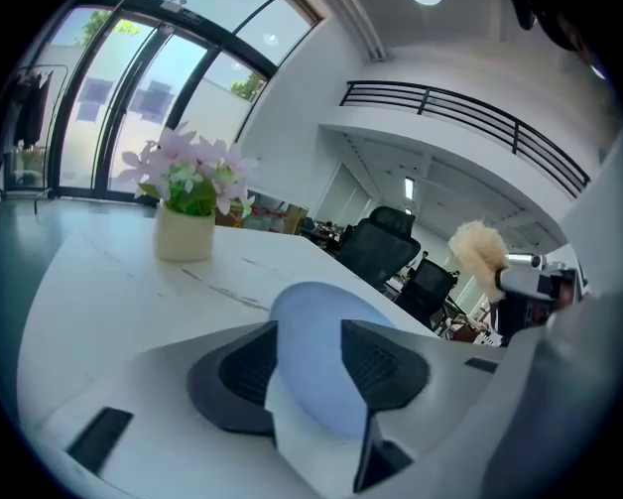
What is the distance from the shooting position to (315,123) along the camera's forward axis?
7.522 feet

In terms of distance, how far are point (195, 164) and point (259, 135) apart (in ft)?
7.910

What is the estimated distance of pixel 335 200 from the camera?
4209 mm

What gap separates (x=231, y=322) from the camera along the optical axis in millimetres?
158

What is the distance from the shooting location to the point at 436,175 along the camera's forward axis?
2.339m

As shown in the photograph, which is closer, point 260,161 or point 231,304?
point 231,304

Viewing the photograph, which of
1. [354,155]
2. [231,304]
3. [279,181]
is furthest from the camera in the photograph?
[354,155]

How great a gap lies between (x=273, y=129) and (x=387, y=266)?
246.4 centimetres

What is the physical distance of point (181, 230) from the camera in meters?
0.173

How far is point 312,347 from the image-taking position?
0.184 metres

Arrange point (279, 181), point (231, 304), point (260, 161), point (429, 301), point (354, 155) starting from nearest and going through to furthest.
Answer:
point (231, 304) → point (429, 301) → point (260, 161) → point (279, 181) → point (354, 155)

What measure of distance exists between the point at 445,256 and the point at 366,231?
4.989 meters

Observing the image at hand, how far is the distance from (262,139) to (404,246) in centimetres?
236.4

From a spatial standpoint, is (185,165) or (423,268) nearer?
(185,165)

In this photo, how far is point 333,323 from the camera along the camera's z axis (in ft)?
0.803

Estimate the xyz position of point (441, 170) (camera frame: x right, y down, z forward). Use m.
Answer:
(2.446, -1.484, 2.071)

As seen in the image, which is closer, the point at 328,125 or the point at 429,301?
the point at 429,301

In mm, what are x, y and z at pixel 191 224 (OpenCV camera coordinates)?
(-173, -36, 181)

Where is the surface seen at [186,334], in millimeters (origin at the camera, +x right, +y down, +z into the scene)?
(-128, 87, 113)

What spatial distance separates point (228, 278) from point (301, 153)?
9.560 ft

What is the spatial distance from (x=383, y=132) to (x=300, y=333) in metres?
2.640

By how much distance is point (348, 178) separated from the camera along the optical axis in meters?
4.020

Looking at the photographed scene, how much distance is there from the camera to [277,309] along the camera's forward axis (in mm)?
187
